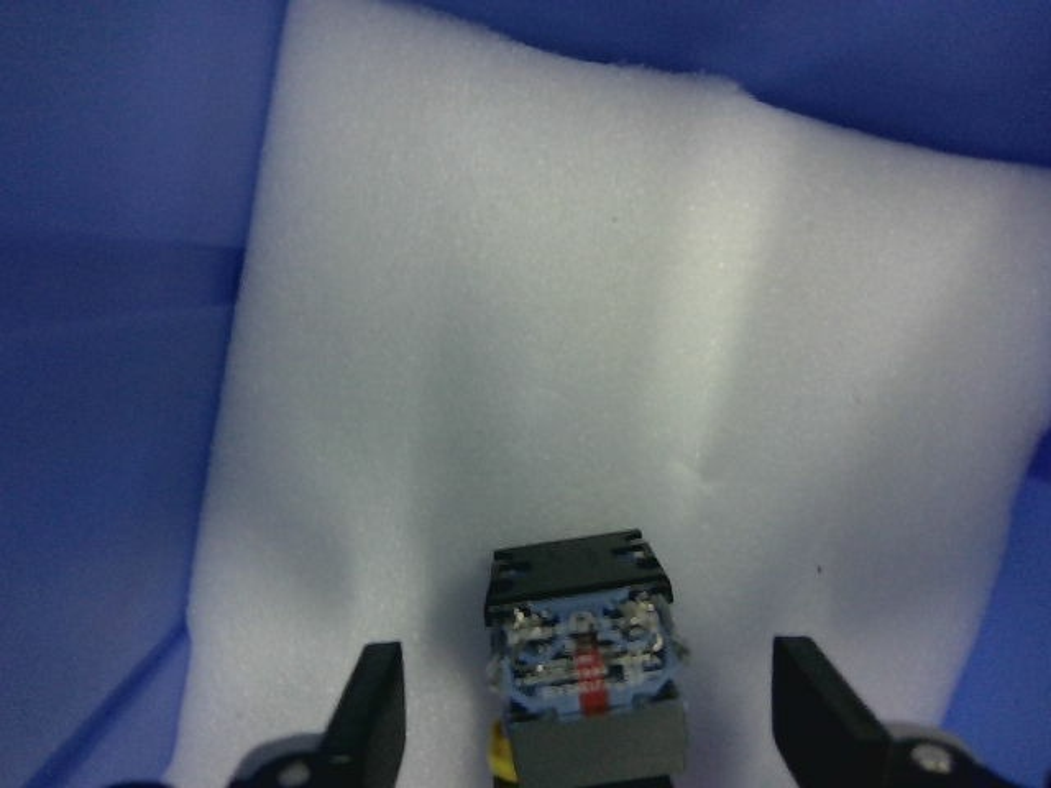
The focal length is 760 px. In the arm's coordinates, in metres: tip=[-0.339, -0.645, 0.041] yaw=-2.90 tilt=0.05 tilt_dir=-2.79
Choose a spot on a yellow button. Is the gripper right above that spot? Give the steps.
Yellow button: pixel (583, 690)
Where the gripper would land: (585, 670)
Gap right in the image ≈ -0.002 m
Gap up in the image ≈ 0.007 m (measured parallel to the ground, though from here the point appears below the landing spot)
Image right, in the arm's axes = (cos(yaw), sin(yaw)) = (cos(-2.90), sin(-2.90)) = (-0.971, -0.239)
Image up, in the arm's axes = (-sin(yaw), cos(yaw)) = (0.239, -0.971)
Move = gap right × image right + gap up × image up = -0.002 × (-0.971, -0.239) + 0.007 × (0.239, -0.971) = (0.004, -0.006) m
Target = tip + move = (-0.339, -0.645) + (0.004, -0.006) = (-0.335, -0.651) m
Length of the move = √(0.004² + (-0.006)²) = 0.007 m
Lined up (within 0.02 m)? 0.007 < 0.02, so yes
